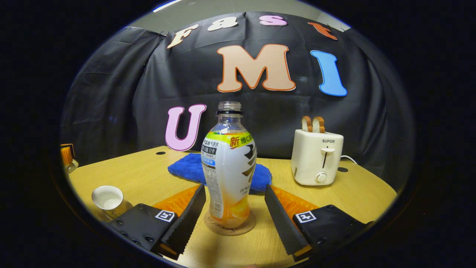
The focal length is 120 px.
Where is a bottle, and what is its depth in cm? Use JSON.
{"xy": [228, 147], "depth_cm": 10.0}
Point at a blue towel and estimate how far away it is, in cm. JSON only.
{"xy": [186, 168], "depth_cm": 30.1}
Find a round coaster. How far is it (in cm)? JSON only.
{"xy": [210, 225], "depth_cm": 13.4}
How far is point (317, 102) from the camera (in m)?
0.380
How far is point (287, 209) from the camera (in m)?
0.082
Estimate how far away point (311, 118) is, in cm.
40.3
